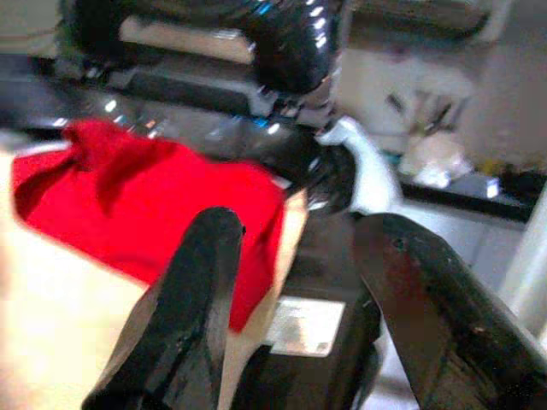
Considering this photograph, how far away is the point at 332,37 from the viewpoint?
540 mm

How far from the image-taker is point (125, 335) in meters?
0.061

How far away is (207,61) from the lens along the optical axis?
519mm

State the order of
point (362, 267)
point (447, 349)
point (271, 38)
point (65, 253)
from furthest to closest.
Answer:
point (271, 38) > point (65, 253) > point (362, 267) > point (447, 349)

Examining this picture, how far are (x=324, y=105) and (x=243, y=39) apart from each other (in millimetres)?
167

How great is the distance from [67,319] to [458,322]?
230 millimetres

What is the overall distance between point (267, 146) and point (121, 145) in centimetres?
31.3

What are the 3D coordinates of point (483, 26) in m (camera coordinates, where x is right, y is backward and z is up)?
(0.644, -1.062, 0.536)

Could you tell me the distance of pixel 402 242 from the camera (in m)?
0.079

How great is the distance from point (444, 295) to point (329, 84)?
0.554 meters

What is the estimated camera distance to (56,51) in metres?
0.532

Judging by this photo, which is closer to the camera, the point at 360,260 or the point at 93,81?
the point at 360,260

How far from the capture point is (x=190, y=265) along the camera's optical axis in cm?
6.9

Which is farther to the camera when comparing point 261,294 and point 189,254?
point 261,294

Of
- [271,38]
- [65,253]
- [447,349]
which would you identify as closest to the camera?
[447,349]

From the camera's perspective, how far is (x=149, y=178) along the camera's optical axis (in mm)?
238

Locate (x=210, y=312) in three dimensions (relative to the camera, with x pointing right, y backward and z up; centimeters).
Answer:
(-1.1, -6.2, -2.0)

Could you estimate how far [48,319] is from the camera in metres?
0.215

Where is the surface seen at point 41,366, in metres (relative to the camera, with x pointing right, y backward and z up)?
(-0.145, -0.216, -0.104)

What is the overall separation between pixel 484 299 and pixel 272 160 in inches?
18.70

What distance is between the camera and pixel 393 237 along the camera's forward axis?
0.082 m

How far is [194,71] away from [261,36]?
11.6cm

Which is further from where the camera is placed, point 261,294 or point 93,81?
point 93,81
